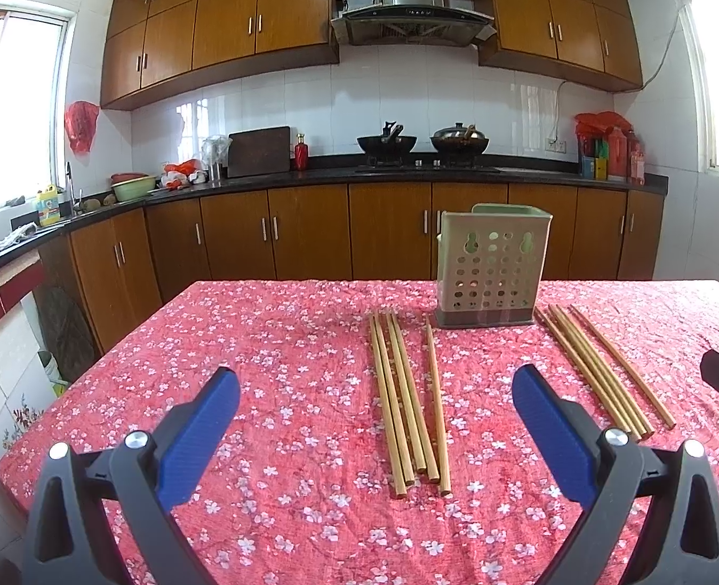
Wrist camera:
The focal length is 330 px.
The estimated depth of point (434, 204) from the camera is 144 cm.
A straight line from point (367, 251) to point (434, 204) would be 38 cm long.
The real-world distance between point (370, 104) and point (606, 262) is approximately 170 cm.
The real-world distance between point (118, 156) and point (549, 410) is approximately 268 cm.
